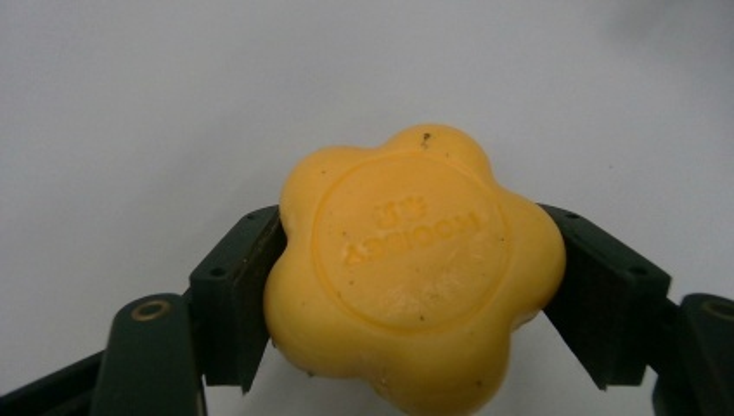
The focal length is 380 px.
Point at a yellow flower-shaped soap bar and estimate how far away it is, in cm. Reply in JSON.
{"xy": [419, 267], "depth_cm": 6.6}
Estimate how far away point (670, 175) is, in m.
0.14
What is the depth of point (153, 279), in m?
0.13
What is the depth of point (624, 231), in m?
0.13
